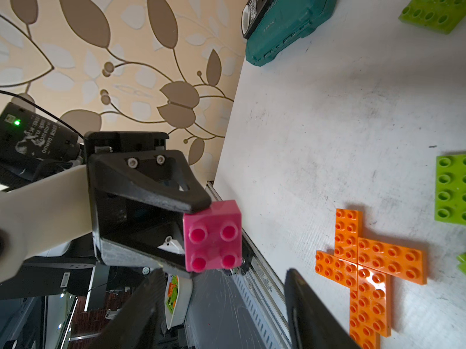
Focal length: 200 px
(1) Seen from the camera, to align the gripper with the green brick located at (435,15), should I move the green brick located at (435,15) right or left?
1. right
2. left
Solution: 2.
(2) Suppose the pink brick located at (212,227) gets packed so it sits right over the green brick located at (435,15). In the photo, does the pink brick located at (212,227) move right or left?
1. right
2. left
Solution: 1.
